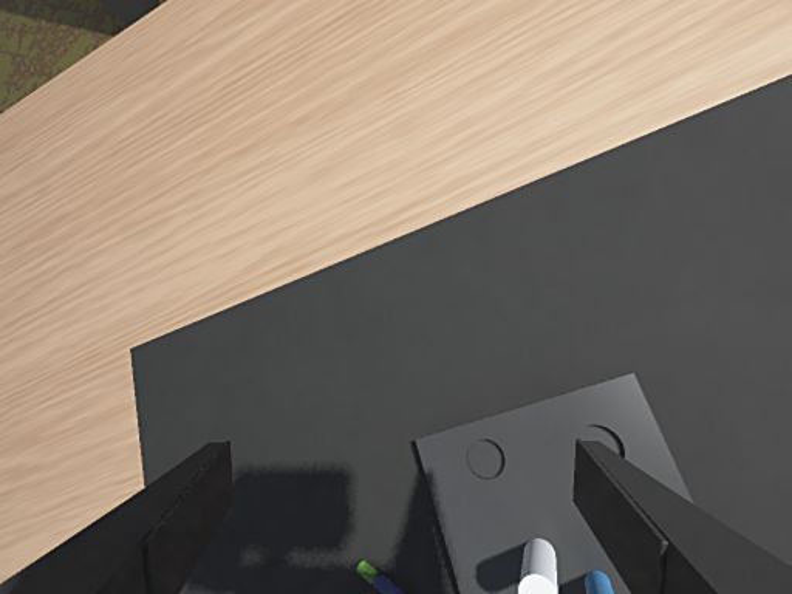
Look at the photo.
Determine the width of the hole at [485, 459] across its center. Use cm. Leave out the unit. 2.1
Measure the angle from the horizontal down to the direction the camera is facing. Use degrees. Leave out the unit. 68
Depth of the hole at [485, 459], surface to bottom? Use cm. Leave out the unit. 0.5
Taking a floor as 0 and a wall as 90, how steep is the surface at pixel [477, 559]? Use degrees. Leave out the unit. 0
